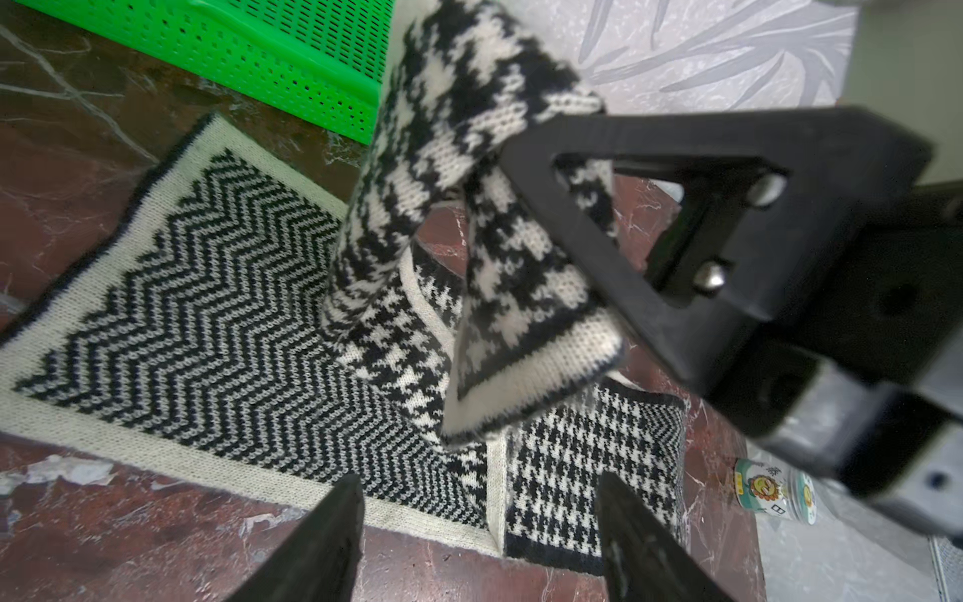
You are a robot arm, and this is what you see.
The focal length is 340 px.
Specify the displacement of the fingertips to the green basket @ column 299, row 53, resolved along the gripper's left-right, up-down and forward-back axes. Measure in cm. Answer: 10.0 to the left, then 11.8 up, then 16.3 forward
